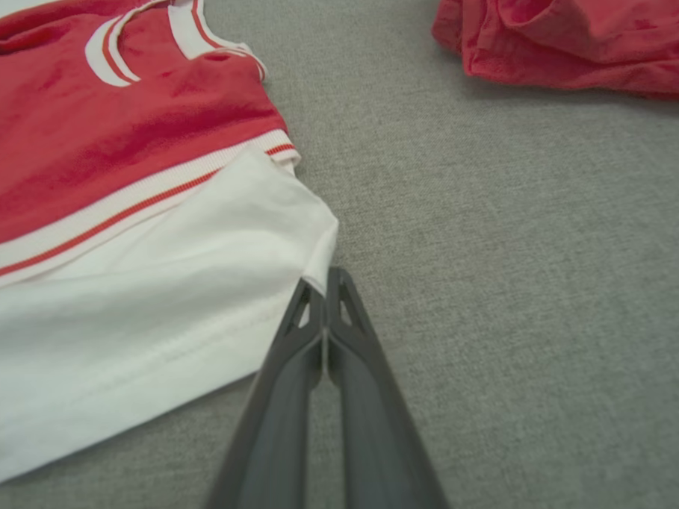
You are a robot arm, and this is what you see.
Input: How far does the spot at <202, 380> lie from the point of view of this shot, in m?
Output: Approximately 0.103 m
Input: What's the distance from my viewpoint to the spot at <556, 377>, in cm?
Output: Approximately 11.0 cm
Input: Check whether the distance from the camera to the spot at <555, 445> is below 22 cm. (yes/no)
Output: Yes
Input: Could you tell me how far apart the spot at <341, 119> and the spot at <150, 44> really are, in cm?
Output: Approximately 13.2 cm
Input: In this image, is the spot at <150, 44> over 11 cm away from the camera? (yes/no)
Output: Yes
